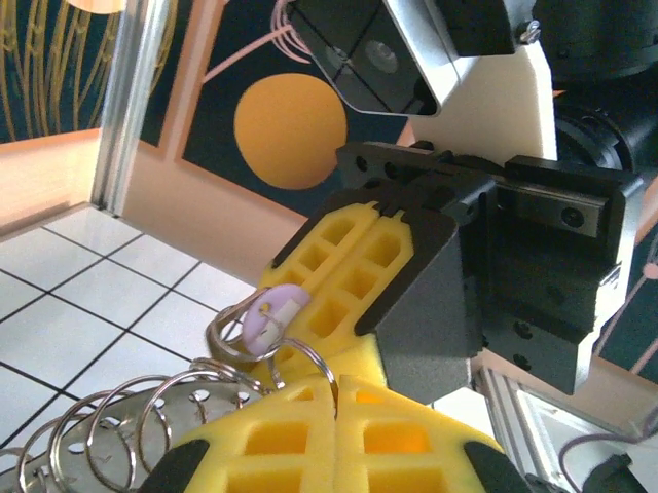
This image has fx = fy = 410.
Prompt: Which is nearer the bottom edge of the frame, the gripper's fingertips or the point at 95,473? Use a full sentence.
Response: The point at 95,473 is nearer the bottom of the frame than the gripper's fingertips.

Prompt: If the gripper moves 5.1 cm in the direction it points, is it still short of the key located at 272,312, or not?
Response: no

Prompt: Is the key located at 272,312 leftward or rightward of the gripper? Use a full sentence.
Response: For alignment with the key located at 272,312, the direction of travel is left.

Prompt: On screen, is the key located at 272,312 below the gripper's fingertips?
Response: No.

